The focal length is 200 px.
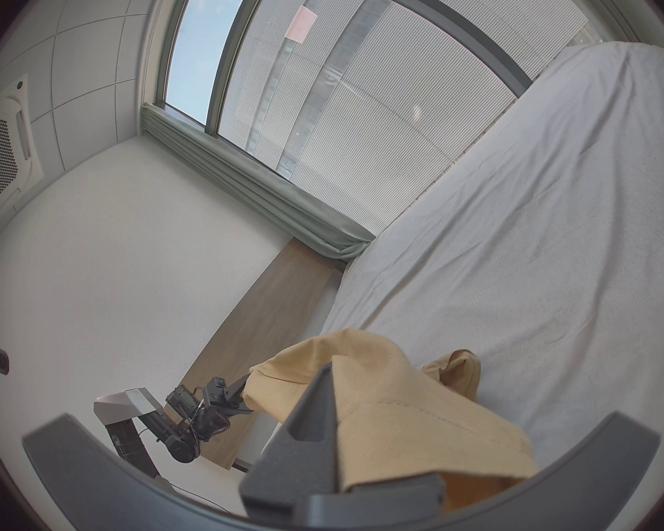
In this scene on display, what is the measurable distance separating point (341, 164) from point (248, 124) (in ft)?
2.685

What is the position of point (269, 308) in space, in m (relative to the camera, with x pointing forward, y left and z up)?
(1.138, 0.367, -0.251)

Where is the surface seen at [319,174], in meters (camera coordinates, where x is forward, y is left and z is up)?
(1.346, 0.096, 0.649)

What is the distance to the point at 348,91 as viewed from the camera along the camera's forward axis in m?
0.920

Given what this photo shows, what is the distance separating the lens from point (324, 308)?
1342mm

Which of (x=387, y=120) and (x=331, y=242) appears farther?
(x=331, y=242)

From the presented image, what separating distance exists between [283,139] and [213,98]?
70.7 centimetres

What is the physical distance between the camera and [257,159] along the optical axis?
1.437 meters

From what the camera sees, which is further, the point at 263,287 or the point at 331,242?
the point at 331,242

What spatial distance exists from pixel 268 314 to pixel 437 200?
106.7cm

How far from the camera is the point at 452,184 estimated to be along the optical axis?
2.426ft

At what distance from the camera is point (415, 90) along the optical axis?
794 mm

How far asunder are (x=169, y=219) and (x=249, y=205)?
60.3cm

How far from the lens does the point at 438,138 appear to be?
91.7 centimetres

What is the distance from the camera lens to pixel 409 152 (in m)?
1.039

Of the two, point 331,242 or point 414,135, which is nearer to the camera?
point 414,135

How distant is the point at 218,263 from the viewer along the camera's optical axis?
3.830 feet

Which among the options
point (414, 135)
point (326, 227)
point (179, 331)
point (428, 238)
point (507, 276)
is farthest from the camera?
point (326, 227)

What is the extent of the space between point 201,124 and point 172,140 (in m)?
0.297

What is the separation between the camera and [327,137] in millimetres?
1154

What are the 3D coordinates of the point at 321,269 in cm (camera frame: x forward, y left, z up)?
(145.4, 8.1, -2.8)

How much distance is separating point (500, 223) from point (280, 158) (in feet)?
4.758

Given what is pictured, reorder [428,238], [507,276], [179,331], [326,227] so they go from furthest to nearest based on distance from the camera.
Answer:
[326,227] → [179,331] → [428,238] → [507,276]
